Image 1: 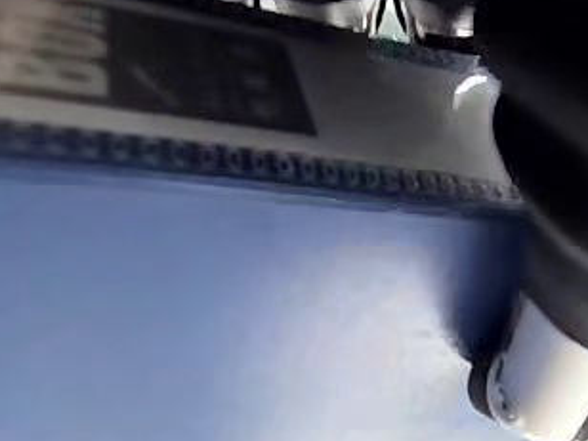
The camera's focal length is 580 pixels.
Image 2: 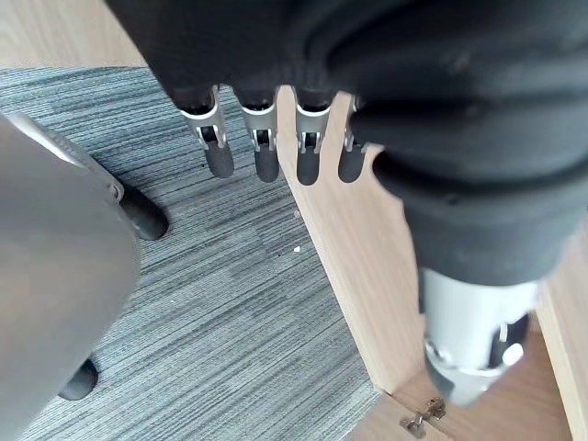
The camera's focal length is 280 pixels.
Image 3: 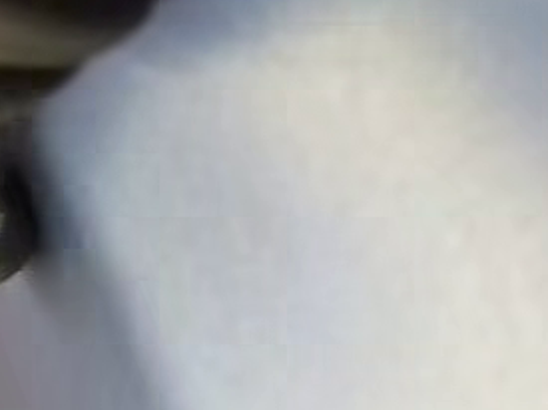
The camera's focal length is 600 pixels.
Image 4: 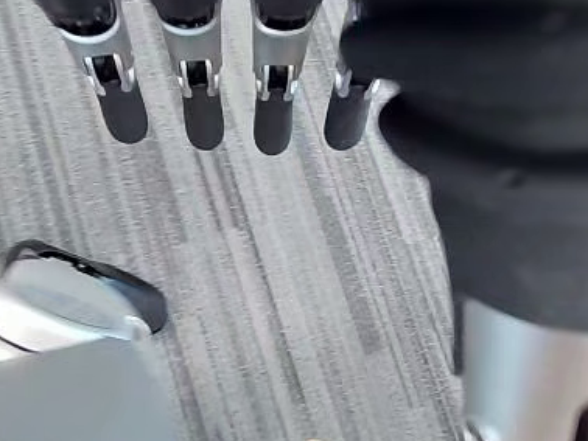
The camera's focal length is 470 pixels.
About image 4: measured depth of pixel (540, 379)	5.8 cm
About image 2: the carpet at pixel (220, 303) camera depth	58.7 cm
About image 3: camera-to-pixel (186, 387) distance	8.0 cm
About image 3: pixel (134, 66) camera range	7.3 cm
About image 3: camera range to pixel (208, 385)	7.7 cm
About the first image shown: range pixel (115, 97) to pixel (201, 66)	1.6 cm
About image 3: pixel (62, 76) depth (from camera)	7.9 cm
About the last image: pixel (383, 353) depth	65.8 cm
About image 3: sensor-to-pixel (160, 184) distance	7.4 cm
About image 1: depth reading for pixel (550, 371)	7.9 cm
